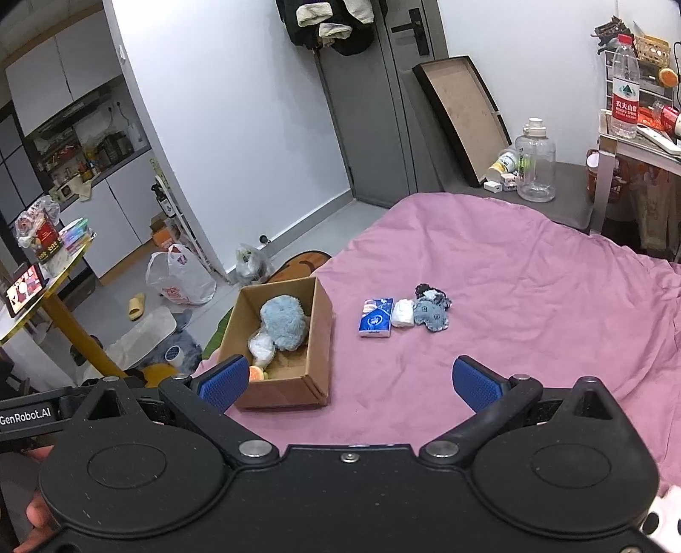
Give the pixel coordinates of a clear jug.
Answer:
[534,170]

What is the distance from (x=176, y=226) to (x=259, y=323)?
1.60 metres

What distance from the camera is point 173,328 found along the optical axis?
139.7cm

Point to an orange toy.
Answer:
(256, 372)

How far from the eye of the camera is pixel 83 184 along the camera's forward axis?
1.69 meters

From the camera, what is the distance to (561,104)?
2.550ft

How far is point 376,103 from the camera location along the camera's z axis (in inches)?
54.04

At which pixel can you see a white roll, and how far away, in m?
(402, 313), 0.521 m

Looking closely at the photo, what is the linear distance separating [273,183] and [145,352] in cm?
108.7

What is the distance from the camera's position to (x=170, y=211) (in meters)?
1.51

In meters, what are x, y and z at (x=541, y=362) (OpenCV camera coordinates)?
(0.279, 0.119, 0.393)

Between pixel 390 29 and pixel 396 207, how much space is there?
0.89 metres

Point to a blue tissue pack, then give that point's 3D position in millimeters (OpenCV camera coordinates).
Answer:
(374, 317), at (42, 63, 538)

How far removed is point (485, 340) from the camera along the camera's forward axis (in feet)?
1.50

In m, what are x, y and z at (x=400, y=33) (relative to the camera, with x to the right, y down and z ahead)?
(0.209, -1.028, 1.016)

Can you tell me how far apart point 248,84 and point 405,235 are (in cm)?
115.0

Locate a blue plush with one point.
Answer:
[283, 323]

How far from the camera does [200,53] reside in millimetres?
1016

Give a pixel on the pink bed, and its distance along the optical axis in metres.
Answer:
(532, 298), 0.488 metres

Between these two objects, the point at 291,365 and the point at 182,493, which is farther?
the point at 291,365

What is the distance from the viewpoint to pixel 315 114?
1.56 metres

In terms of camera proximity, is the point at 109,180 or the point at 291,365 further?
the point at 109,180

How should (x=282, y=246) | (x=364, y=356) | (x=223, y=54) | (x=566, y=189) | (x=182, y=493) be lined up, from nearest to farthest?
(x=182, y=493), (x=364, y=356), (x=566, y=189), (x=223, y=54), (x=282, y=246)
